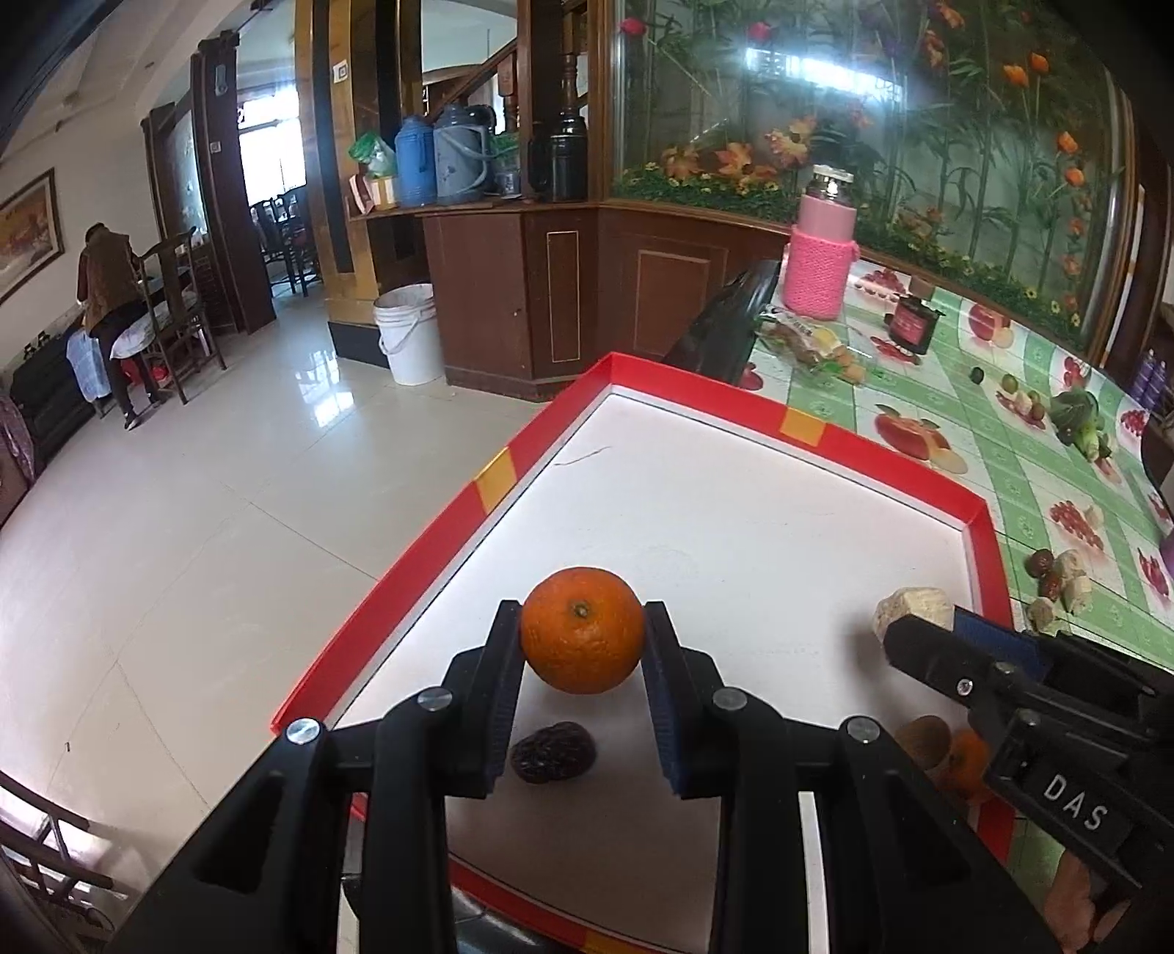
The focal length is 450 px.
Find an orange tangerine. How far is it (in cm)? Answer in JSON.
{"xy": [582, 630], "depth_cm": 10.1}
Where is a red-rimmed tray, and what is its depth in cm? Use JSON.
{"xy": [808, 430], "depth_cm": 23.7}
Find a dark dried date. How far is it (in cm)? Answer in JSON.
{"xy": [552, 753], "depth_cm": 12.1}
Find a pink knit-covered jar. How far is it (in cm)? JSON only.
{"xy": [820, 254], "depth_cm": 39.7}
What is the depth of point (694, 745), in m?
0.070
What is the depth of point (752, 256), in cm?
112.1
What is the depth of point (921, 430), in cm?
29.8
